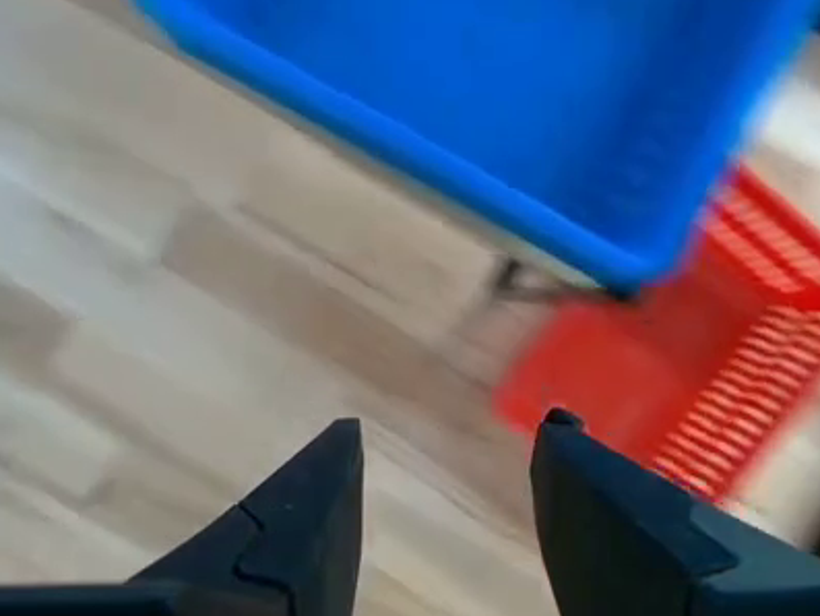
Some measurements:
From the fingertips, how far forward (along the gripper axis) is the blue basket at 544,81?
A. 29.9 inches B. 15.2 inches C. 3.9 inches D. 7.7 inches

C

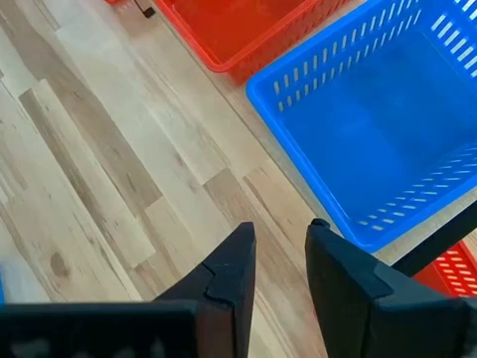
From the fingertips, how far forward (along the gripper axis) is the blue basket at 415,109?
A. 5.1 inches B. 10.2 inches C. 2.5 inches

A

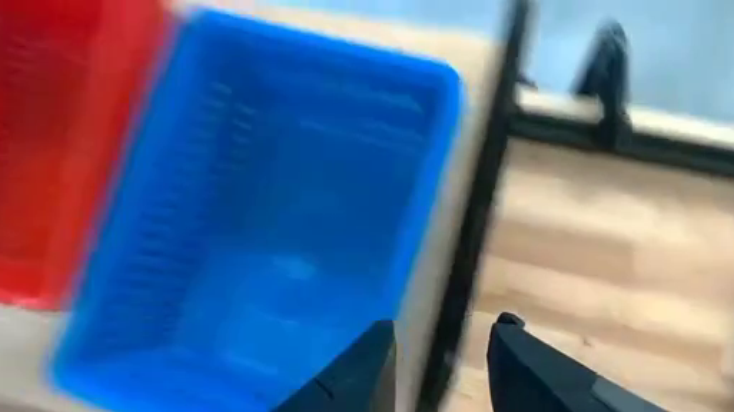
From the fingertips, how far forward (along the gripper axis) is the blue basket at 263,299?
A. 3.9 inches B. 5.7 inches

A

